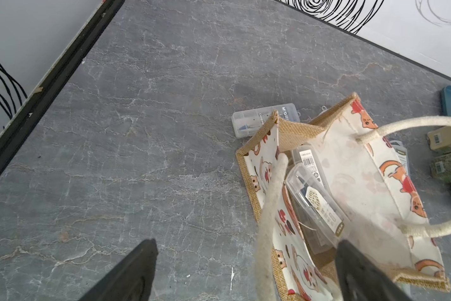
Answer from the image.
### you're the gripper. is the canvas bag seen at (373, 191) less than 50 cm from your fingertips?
yes

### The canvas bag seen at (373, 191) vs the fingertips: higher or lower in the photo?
higher

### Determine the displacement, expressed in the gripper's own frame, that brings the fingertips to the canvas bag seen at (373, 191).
17.2 cm right, then 11.4 cm down, then 15.7 cm forward

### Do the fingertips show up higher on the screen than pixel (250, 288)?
yes

